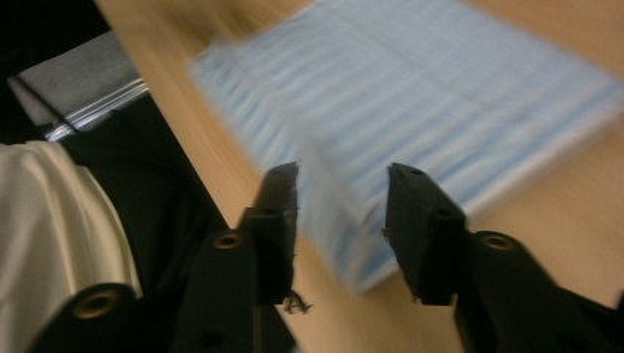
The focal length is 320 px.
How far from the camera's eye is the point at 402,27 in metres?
0.296

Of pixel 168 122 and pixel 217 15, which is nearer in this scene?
pixel 168 122

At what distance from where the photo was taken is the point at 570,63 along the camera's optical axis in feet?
0.807

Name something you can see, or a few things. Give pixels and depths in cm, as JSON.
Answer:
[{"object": "cloth", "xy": [442, 94], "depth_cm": 25.0}]

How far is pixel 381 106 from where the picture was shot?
25.5cm

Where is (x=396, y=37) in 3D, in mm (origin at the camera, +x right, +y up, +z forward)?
(78, 127, 291)

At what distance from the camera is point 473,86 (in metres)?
0.250

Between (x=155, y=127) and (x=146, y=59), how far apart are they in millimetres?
84

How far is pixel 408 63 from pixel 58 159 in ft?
1.043

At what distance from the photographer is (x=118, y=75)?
4.012 feet

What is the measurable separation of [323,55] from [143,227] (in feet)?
0.706

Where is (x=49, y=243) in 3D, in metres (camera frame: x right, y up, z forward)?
(-0.194, -0.050, 0.235)

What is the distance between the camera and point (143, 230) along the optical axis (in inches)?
10.10

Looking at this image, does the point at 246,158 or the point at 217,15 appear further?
the point at 217,15

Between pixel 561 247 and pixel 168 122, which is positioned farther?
pixel 168 122

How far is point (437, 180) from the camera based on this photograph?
0.707ft

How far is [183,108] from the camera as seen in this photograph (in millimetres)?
286

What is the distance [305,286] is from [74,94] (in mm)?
1402
